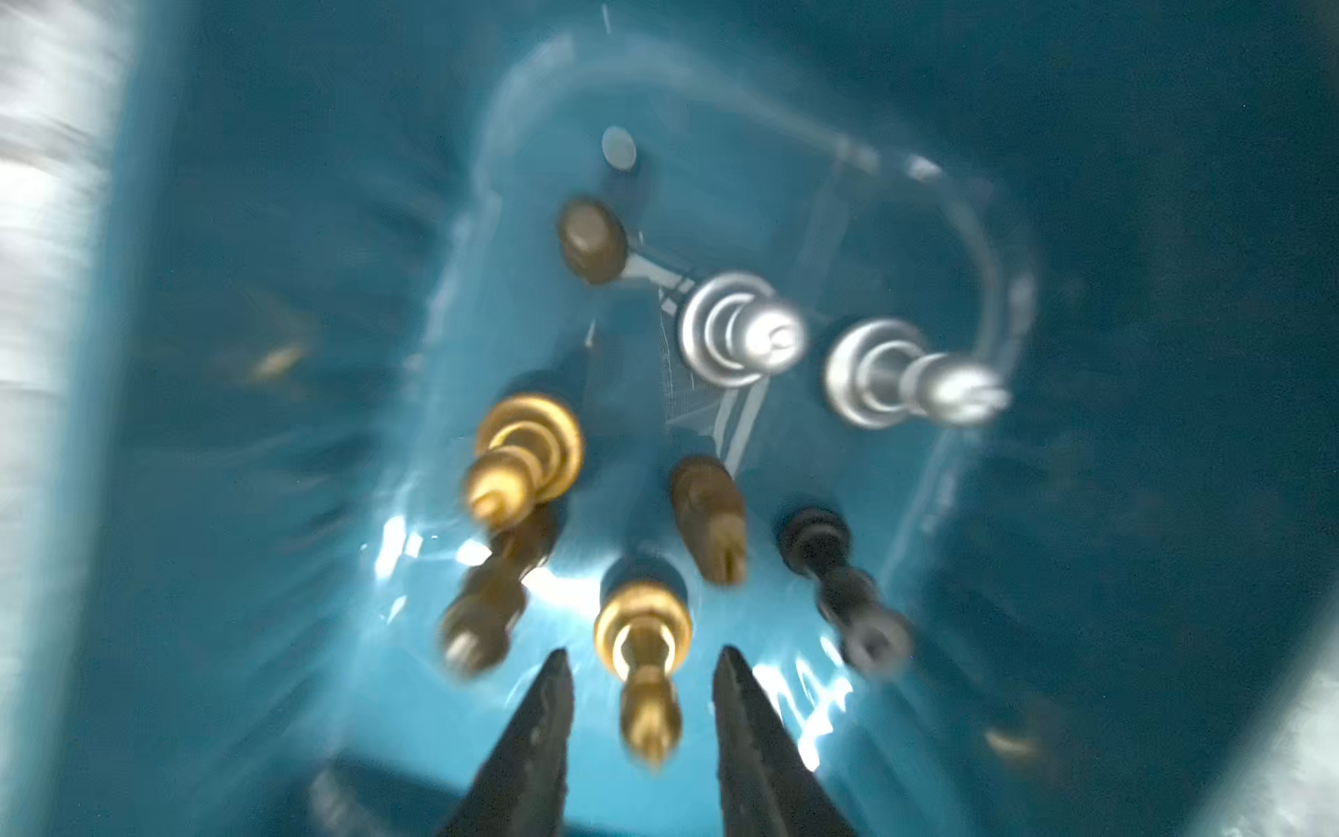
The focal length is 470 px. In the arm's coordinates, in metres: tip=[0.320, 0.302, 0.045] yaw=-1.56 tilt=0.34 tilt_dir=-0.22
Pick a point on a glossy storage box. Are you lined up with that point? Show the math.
Glossy storage box: pixel (1124, 217)
Spot straight below the gripper: (646, 627)
Error right in the picture: about 0.094 m
Error up in the picture: about 0.086 m
Picture right, in the arm's axes = (cos(yaw), sin(yaw)) = (cos(-1.56), sin(-1.56)) = (0.011, -1.000)
Picture up, in the arm's axes = (-sin(yaw), cos(yaw)) = (1.000, 0.011)
Move = error right * picture right + error up * picture up = 0.094 * (0.011, -1.000) + 0.086 * (1.000, 0.011) = (0.087, -0.093) m
New position = tip + move = (0.320, 0.302) + (0.087, -0.093) = (0.407, 0.209) m
Distance to move = sqrt(0.087^2 + (-0.093)^2) = 0.127 m
Lined up (within 0.02 m)? 0.127 >= 0.02, so no
